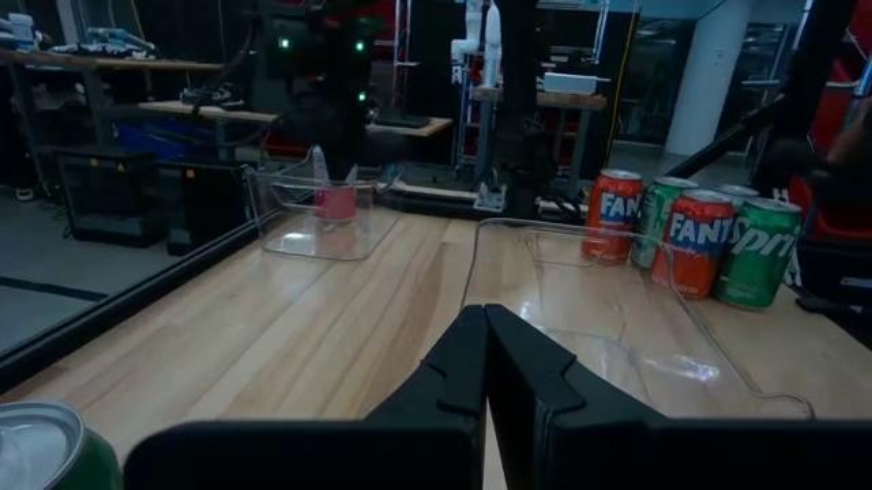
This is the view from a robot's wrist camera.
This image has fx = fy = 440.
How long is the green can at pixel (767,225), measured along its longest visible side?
12.6 centimeters
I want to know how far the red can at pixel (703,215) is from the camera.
49.0 centimeters
